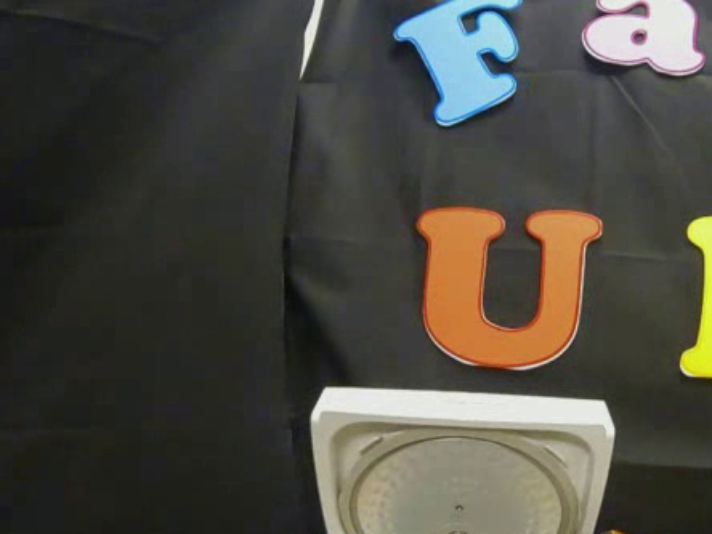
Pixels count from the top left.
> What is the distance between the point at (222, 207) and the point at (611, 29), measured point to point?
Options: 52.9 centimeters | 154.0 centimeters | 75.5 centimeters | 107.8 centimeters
75.5 centimeters
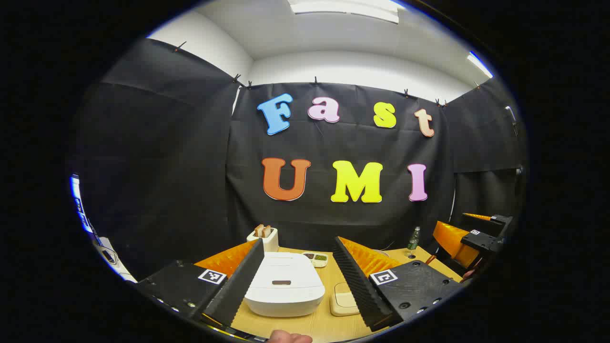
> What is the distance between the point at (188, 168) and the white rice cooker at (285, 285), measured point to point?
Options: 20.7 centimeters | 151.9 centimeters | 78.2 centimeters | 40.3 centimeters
78.2 centimeters
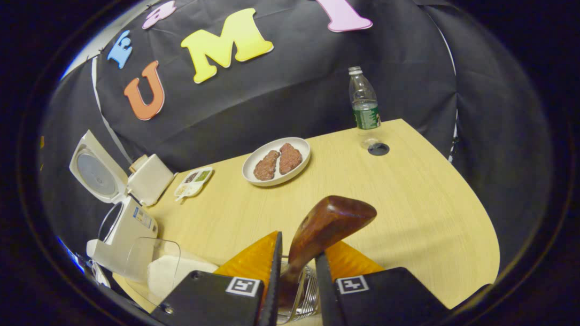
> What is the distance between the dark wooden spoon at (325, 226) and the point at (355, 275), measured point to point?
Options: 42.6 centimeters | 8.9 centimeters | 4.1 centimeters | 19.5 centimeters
4.1 centimeters
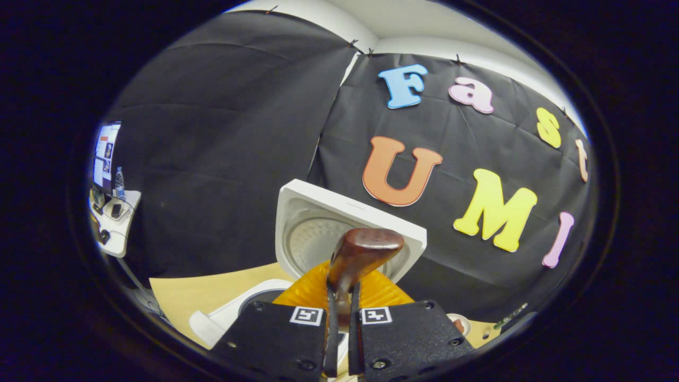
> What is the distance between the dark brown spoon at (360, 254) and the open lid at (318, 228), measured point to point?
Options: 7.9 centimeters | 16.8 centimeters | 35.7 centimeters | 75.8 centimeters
16.8 centimeters
